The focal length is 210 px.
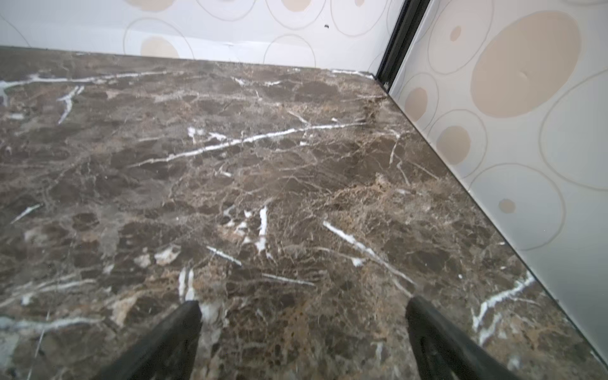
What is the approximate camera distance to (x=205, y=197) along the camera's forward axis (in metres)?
0.19

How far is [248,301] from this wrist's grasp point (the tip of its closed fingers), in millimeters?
65

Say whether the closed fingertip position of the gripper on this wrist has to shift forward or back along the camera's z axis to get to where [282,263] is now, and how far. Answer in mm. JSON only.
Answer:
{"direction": "forward", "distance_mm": 68}

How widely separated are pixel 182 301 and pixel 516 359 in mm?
230

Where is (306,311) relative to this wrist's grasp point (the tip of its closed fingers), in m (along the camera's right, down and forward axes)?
(0.003, 0.029, 0.051)

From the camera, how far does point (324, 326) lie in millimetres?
142

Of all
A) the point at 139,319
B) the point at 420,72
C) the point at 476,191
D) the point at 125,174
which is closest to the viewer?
the point at 139,319

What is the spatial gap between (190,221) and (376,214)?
165mm

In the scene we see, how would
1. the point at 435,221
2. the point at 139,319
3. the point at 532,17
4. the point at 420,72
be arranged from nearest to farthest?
the point at 139,319 → the point at 435,221 → the point at 532,17 → the point at 420,72

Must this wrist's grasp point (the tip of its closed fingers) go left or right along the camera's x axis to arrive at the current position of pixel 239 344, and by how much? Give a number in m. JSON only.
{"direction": "left", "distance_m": 0.038}

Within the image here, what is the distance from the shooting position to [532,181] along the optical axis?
0.24 metres

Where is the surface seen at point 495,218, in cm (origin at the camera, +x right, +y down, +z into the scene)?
(25.6, 3.9, 28.4)

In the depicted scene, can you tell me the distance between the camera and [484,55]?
0.28 meters

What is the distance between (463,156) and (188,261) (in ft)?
1.23

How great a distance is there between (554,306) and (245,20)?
50.1 centimetres

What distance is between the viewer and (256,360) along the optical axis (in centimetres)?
12.6

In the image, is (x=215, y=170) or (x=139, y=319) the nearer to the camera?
(x=139, y=319)

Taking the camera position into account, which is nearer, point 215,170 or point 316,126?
point 215,170

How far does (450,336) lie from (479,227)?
0.647 feet

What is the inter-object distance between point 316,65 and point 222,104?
0.24 metres

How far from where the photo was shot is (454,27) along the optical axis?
32.1 centimetres

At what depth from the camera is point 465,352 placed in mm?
62

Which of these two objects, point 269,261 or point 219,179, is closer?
point 269,261

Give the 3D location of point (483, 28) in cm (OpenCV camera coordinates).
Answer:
(24.1, -20.0, 28.5)

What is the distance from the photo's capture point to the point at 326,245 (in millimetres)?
178

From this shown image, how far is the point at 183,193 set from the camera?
0.19 metres

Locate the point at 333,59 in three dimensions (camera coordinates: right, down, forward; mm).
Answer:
(61, -239, 425)
